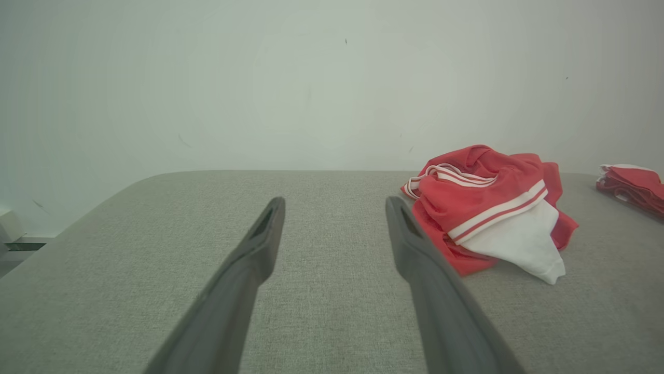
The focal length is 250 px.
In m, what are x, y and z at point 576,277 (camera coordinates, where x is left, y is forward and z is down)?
(-0.270, 0.264, 0.089)

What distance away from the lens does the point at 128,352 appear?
192mm

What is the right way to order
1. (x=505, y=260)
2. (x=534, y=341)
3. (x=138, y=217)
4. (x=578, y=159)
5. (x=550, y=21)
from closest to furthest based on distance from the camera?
(x=534, y=341) < (x=505, y=260) < (x=138, y=217) < (x=550, y=21) < (x=578, y=159)

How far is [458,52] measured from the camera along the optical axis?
1.905 ft

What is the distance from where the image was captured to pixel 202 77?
57.8cm

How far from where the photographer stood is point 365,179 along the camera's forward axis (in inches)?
18.16

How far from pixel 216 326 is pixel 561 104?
2.988 ft

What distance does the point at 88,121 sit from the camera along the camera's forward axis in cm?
60.7

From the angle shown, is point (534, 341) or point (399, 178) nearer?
point (534, 341)

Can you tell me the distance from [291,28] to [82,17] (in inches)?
18.36

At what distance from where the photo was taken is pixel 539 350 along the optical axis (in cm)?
20.3

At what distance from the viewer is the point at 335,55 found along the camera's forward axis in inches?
22.53

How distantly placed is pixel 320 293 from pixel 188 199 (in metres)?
0.28

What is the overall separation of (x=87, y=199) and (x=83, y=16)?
480mm

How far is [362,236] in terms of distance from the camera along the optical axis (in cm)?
31.0

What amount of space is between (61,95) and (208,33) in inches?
16.26

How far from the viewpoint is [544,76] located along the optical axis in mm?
612

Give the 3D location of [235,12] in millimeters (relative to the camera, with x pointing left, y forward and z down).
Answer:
(212, 527, -400)

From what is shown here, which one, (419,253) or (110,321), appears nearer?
(419,253)

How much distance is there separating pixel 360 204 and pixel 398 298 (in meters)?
0.16

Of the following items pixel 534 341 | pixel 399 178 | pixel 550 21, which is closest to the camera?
pixel 534 341

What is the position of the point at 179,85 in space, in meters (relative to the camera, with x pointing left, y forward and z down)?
(0.368, 0.584, -0.267)

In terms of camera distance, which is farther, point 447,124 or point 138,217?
point 447,124
